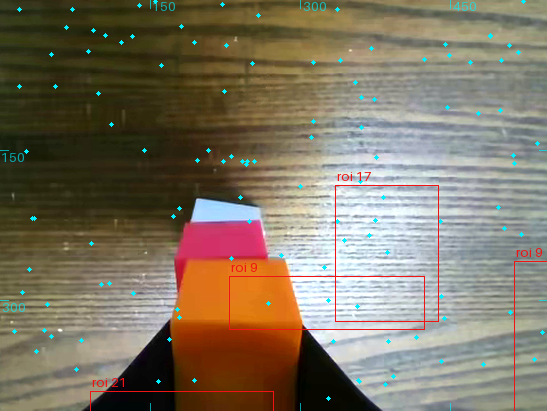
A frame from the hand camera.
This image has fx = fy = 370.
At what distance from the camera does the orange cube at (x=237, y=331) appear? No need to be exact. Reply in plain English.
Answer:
Approximately 8 cm.
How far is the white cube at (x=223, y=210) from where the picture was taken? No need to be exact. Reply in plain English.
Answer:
Its depth is about 14 cm.
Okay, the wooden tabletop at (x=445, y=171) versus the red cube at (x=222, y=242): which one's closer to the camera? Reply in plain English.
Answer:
Pretty sure it's the red cube.
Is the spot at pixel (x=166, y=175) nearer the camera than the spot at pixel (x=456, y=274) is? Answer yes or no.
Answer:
yes
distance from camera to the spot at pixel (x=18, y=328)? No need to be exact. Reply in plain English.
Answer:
I'd say 15 cm.
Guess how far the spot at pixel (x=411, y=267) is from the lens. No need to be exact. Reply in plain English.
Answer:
17 cm, roughly.
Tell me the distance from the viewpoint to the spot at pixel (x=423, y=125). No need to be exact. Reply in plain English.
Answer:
The depth is 15 cm.
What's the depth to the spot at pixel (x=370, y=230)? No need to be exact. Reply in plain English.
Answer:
Approximately 16 cm.
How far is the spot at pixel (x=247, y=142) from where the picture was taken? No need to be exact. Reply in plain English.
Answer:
Maybe 14 cm.
